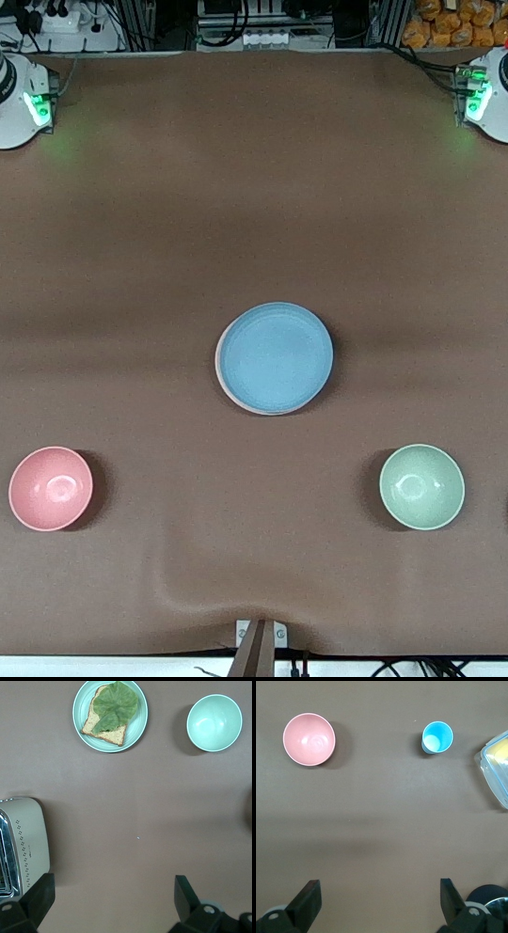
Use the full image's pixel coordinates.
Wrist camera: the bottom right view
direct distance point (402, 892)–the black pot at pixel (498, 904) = 27 cm.
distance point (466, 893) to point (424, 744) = 46 cm.
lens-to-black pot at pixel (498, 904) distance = 54 cm.
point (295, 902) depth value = 12 cm.
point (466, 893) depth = 61 cm.
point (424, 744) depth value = 53 cm.
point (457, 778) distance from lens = 58 cm.
